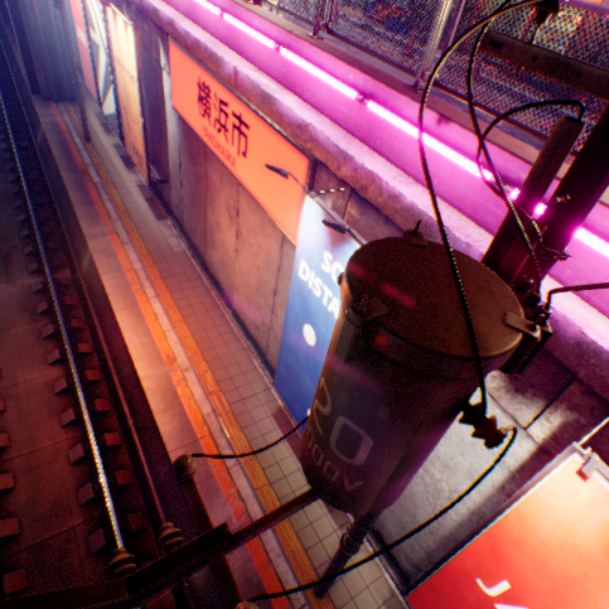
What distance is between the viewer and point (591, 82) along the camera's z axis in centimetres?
165

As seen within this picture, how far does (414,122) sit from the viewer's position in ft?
15.9

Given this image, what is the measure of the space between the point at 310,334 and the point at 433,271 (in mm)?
4571

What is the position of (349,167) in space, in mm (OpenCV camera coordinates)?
(618, -1822, 5293)

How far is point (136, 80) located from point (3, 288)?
7312mm

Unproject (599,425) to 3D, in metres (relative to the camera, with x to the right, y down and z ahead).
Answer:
(2.51, 1.03, 3.27)

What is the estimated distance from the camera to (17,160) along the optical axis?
58.8 ft

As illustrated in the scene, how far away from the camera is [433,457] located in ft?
18.6

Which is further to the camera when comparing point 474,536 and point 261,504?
point 261,504

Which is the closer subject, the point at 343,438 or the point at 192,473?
the point at 343,438

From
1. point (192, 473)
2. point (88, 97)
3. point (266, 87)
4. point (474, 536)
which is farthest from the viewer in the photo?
point (88, 97)

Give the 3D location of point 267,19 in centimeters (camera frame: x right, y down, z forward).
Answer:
(-62, -502, 711)

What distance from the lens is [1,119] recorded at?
20.5m

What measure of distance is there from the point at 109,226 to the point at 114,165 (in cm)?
440

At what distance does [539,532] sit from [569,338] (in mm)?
1813

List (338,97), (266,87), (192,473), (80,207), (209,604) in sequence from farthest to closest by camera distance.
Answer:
1. (80,207)
2. (209,604)
3. (266,87)
4. (338,97)
5. (192,473)

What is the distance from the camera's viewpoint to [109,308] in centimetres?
1196

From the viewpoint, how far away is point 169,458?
8902 millimetres

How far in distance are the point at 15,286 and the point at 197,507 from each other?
13065 mm

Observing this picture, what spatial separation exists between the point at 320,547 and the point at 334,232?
5.92 meters

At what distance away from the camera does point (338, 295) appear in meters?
5.45

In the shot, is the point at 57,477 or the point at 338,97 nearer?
the point at 338,97

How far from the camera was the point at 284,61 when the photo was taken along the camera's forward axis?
6888 mm
